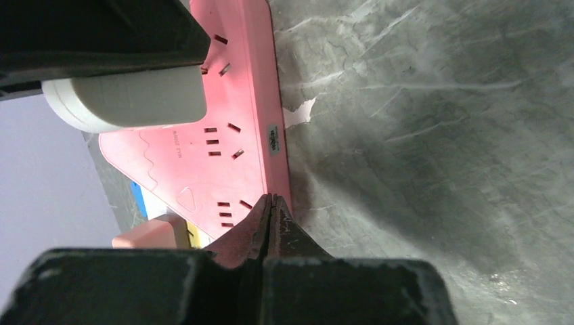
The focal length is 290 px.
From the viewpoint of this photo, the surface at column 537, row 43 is 84 millimetres away.
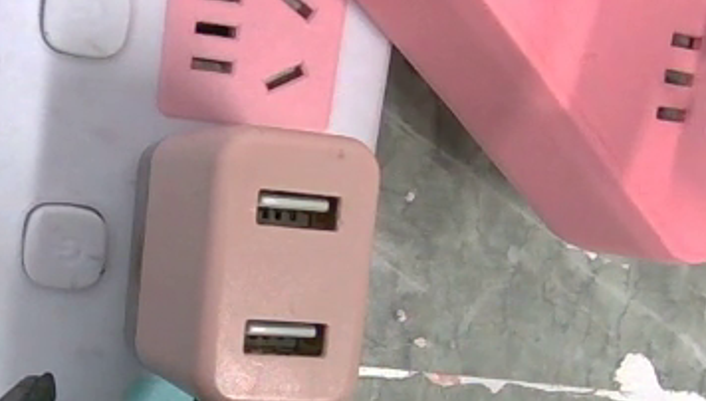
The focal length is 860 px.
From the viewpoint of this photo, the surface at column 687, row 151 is 175 millimetres away.
